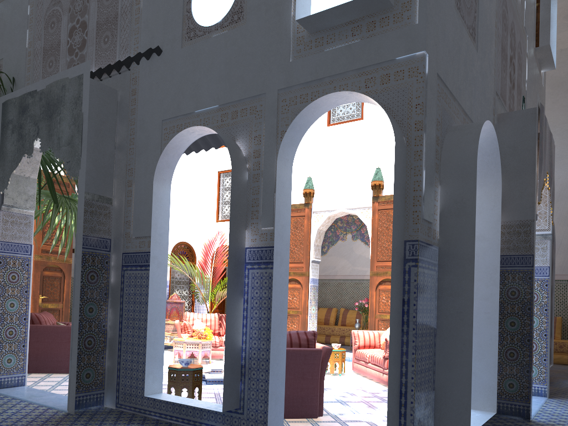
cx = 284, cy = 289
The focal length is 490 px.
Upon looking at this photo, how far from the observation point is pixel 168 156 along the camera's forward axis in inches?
122

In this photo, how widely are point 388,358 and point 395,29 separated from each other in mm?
3625

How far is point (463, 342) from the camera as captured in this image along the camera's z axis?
2423 millimetres

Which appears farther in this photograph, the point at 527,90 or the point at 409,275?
the point at 527,90

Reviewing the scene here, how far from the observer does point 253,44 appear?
286cm

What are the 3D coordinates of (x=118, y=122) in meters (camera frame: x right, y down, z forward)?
(-1.21, -1.23, 3.57)

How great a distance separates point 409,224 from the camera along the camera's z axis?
2288mm

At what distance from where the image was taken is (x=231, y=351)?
2.75m

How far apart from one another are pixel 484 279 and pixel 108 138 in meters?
2.76

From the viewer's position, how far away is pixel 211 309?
30.2 feet

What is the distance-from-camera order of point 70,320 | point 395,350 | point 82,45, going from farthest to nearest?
point 70,320
point 82,45
point 395,350

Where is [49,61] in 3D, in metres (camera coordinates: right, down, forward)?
(-1.99, -1.94, 4.12)

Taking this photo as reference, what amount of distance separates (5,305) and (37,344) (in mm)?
1419

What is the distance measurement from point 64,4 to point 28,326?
2.70 metres

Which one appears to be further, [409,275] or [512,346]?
[512,346]

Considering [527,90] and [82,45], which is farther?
[527,90]

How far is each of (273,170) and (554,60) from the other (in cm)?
493

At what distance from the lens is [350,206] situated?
7596 millimetres

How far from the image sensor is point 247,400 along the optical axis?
2.78 m

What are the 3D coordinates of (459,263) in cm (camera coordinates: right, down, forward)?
(88, -13, 245)

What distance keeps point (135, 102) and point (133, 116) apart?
0.10m

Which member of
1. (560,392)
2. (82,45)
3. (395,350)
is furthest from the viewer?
(560,392)

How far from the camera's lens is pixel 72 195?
5.38 meters
